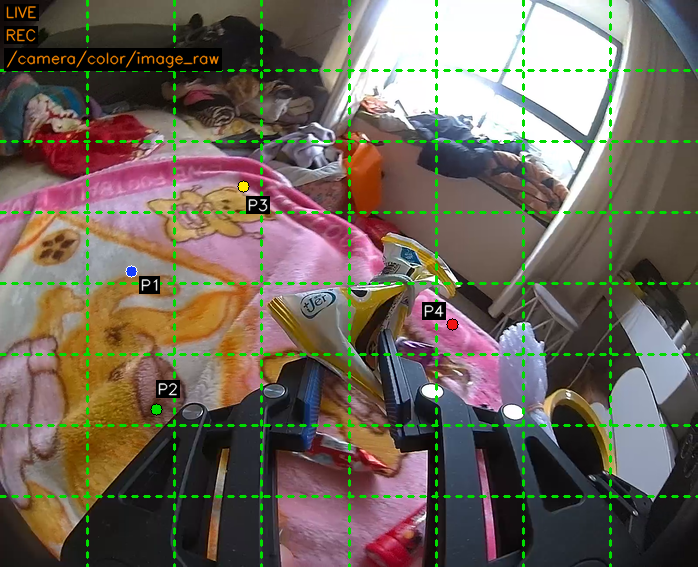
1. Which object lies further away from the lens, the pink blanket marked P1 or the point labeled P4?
point labeled P4
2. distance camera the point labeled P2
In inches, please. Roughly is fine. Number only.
6
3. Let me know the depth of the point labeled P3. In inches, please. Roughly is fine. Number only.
20
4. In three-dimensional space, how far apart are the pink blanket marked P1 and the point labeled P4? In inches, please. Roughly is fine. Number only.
18
